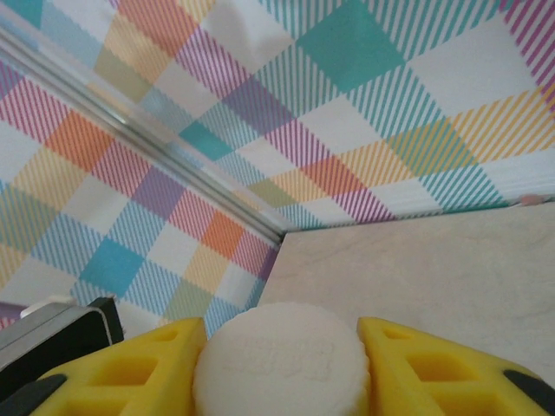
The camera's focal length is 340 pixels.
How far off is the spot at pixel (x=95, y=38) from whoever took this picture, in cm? Approximately 50.5 cm.
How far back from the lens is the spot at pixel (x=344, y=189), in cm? Approximately 59.9 cm.
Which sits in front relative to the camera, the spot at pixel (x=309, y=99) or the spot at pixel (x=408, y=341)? The spot at pixel (x=408, y=341).
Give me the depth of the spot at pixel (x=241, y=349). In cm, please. Approximately 8.3 cm.
